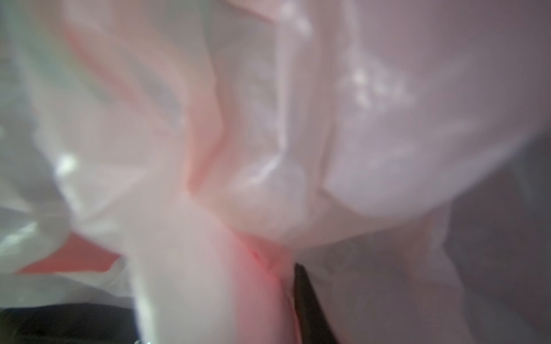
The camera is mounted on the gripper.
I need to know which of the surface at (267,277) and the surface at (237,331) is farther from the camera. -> the surface at (267,277)
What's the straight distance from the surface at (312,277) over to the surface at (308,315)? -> 0.057 m
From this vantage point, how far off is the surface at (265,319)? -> 0.074 m
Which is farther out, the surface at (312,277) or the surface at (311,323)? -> the surface at (312,277)
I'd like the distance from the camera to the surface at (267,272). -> 0.094 m
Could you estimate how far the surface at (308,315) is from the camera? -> 0.067 m
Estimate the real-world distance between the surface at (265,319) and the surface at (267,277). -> 0.018 m
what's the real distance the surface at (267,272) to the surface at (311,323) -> 0.034 m
